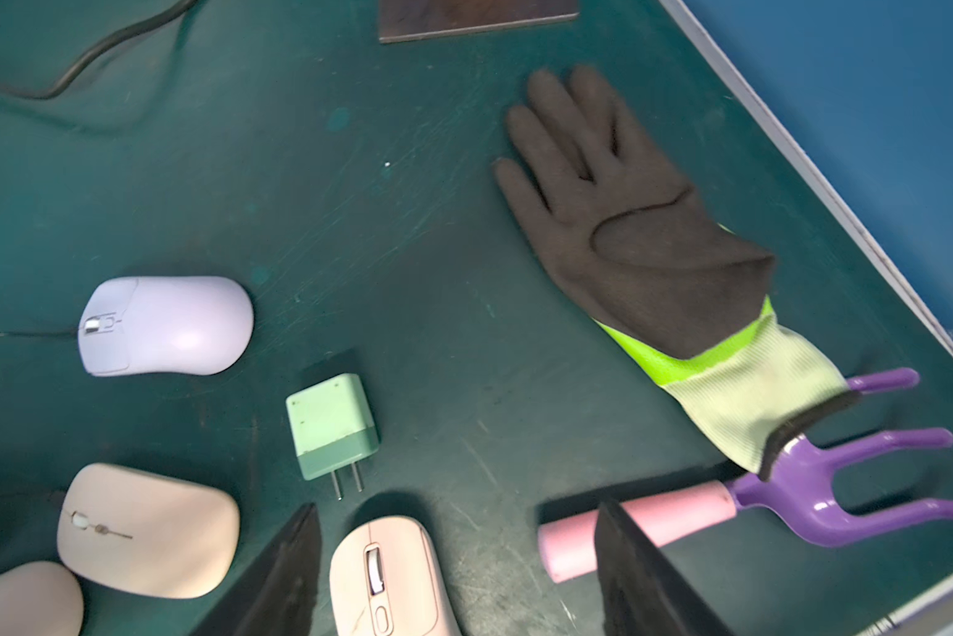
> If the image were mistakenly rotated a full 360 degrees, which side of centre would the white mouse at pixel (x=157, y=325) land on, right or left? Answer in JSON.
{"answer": "left"}
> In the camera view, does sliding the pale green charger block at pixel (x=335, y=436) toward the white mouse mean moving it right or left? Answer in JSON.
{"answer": "left"}
